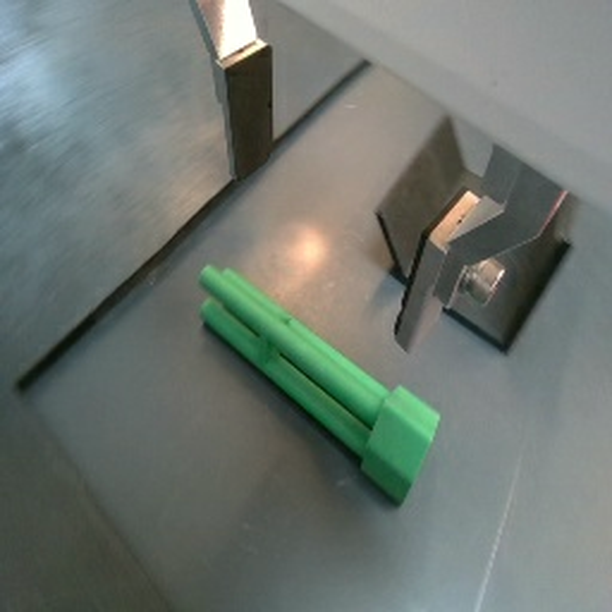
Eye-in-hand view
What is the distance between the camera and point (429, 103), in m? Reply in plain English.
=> Point (429, 103) lies at roughly 0.390 meters from the camera.
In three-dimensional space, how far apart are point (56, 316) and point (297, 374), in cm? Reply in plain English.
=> In the real scene, point (56, 316) and point (297, 374) are separated by 15.2 centimeters, point to point.
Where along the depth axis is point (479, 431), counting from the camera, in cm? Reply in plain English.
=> Point (479, 431) has a depth from the camera of 21.8 centimeters.
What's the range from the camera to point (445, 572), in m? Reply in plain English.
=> In this image, the depth of point (445, 572) is roughly 0.182 meters.
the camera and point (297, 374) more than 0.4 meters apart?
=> no
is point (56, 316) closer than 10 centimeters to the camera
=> no
